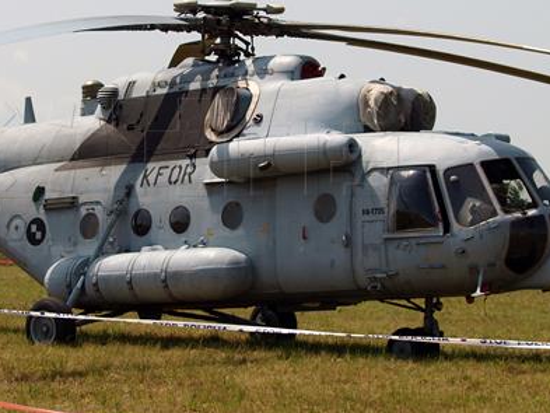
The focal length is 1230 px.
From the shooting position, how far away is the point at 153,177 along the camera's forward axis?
16.3 meters

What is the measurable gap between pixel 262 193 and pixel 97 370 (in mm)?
3341

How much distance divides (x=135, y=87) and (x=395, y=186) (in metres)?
4.30

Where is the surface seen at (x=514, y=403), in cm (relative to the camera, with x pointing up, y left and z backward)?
(-178, -215, -1142)

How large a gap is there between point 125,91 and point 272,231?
3.20m

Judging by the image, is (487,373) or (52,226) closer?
(487,373)

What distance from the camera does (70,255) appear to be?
55.3 feet

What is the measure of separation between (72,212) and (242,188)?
2.78 m

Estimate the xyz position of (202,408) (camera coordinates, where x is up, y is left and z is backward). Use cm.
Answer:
(-178, 65, -1095)

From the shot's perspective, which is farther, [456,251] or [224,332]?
[224,332]

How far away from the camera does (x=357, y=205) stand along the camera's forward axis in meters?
14.7

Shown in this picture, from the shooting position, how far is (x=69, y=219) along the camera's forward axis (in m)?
16.9

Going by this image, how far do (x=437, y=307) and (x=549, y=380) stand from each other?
2349mm

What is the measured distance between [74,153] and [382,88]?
4.67m

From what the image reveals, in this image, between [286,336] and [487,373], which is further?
[286,336]

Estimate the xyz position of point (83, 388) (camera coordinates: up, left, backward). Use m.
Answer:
(-1.78, 1.88, -12.03)

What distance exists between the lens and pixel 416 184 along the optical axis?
47.1ft

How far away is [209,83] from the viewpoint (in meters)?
16.1

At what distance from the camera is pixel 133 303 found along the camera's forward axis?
15.9 meters

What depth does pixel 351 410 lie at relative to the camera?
10.9 m

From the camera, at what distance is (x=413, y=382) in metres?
12.5
